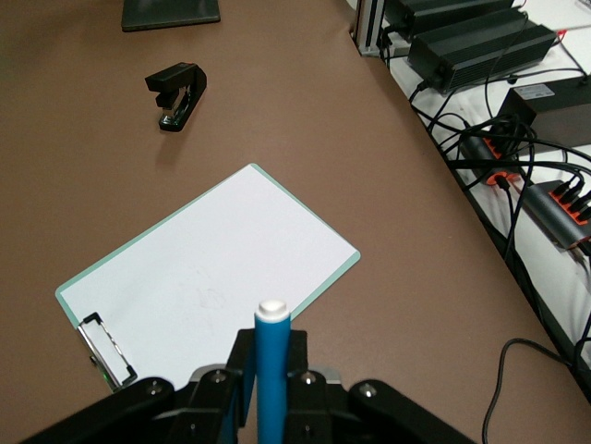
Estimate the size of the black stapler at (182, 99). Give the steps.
Physical span ≈ 8.2 cm
Edge pixels: (172, 67), (188, 118)
Span in the image = √((188 − 172)² + (118 − 67)²) = 53 px
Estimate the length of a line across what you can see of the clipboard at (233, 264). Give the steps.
Physical span ≈ 30.9 cm
Edge pixels: (90, 357), (313, 213)
Span in the image = √((313 − 90)² + (357 − 213)²) = 265 px
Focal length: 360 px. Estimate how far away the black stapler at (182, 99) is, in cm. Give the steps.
Distance = focal length × physical span ÷ span in the image = 360 × 8.2 ÷ 53 = 55.7 cm
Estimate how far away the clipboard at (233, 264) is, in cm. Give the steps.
Distance = focal length × physical span ÷ span in the image = 360 × 30.9 ÷ 265 = 42.0 cm
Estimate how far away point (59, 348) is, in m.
0.389
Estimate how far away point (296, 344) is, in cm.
14.4
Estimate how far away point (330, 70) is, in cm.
68.2
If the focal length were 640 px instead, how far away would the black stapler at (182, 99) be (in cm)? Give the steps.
Distance = focal length × physical span ÷ span in the image = 640 × 8.2 ÷ 53 = 99.0 cm
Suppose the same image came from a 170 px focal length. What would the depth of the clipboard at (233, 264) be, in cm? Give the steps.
Distance = focal length × physical span ÷ span in the image = 170 × 30.9 ÷ 265 = 19.8 cm
